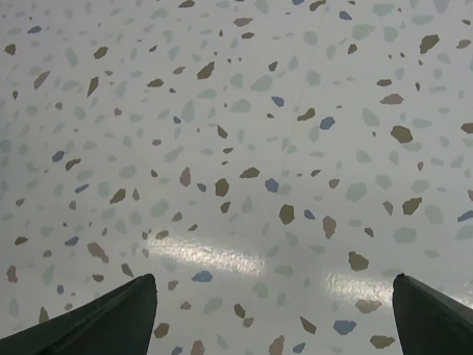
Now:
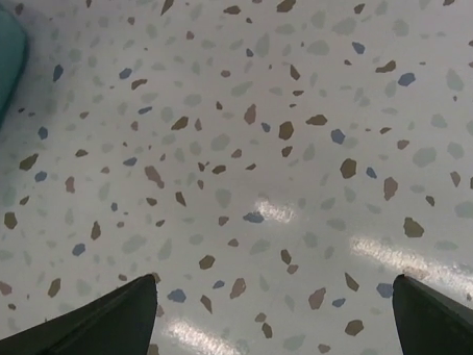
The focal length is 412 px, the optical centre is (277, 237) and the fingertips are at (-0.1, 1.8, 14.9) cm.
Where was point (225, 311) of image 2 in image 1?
out of view
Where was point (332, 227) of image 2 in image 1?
[281, 273]
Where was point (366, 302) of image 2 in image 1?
[325, 342]
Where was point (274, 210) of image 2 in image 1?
[221, 267]
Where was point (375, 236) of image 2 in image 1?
[323, 276]
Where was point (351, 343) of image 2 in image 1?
out of view
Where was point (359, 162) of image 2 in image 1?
[296, 207]
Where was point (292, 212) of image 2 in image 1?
[239, 266]
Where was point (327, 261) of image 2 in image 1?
[281, 308]
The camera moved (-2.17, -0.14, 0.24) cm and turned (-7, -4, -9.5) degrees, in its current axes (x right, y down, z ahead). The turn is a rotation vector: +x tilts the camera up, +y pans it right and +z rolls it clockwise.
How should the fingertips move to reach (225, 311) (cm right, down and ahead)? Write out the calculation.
Match in image 1: out of view, so can't triangulate
Estimated depth ≈ 36.9 cm
Right of the camera = (x - centre x) * depth / focal length = (225 - 277) * 36.9 / 412 = -4.7 cm
Down from the camera = (y - centre y) * depth / focal length = (311 - 237) * 36.9 / 412 = 6.6 cm
From the fingertips = (right, down, depth) - fingertips = (-4.7, 6.6, 36.9) - (-0.1, 1.8, 14.9) = (-4.6, 4.8, 22.0) cm
Between the fingers? no
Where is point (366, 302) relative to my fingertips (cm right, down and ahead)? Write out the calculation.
Match in image 1: (325, 342)
Lens distortion: small
With the camera's turn undone = (325, 342) rotated by (7, 4, 9.5) degrees = (339, 299)
Parallax in x = 339 - 366 = -27 px
Pixels from centre = 339 - 277 = 62 px
Depth = (focal length * move right - pixels from centre * move ahead) / parallax = (412 * (-2.17) - 62 * 0.24) / (-27) = (-894.04 - 14.88) / (-27) = -908.92 / (-27) = 33.7 cm
Right of the camera = (x - centre x) * depth / focal length = (366 - 277) * 33.7 / 412 = 7.3 cm
Down from the camera = (y - centre y) * depth / focal length = (302 - 237) * 33.7 / 412 = 5.3 cm
From the fingertips = (right, down, depth) - fingertips = (7.3, 5.3, 33.7) - (-0.1, 1.8, 14.9) = (7.4, 3.5, 18.8) cm
Between the fingers? no
